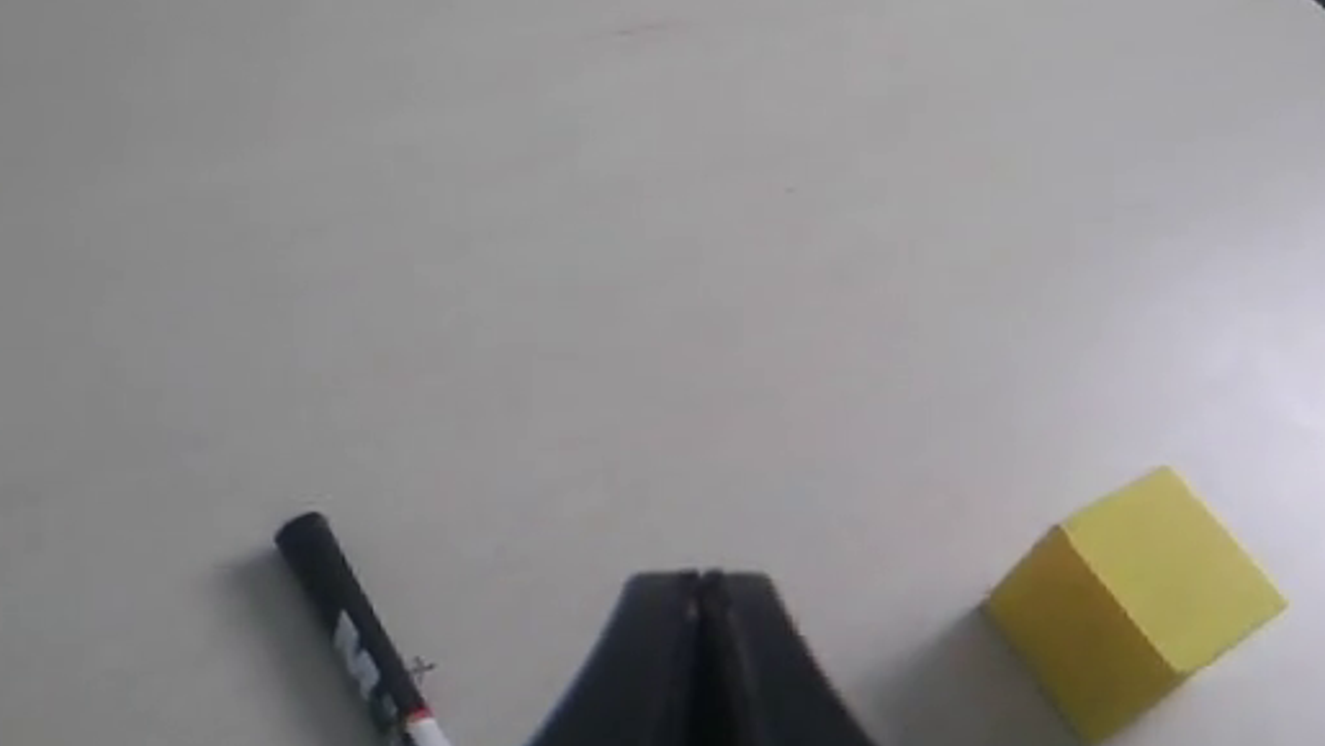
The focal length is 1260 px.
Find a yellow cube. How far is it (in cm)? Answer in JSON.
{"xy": [1133, 592], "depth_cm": 39.6}
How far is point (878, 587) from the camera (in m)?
0.455
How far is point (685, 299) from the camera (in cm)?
51.8
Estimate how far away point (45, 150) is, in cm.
48.5
